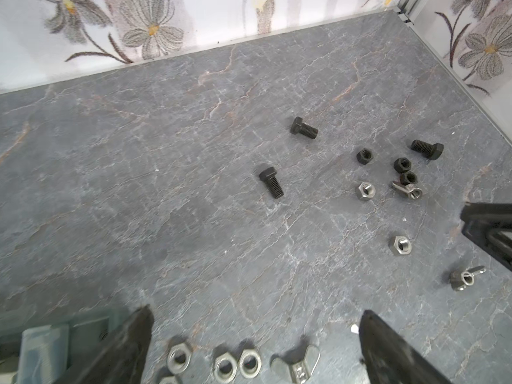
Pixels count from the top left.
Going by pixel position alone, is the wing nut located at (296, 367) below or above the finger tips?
below
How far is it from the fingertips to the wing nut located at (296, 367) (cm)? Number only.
19.2
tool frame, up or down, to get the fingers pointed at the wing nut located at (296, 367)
down
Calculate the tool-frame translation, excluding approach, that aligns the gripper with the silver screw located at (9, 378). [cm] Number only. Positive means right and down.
[-21.4, 13.3]
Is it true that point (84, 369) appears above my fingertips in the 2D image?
no
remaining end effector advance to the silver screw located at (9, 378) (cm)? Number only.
4.5
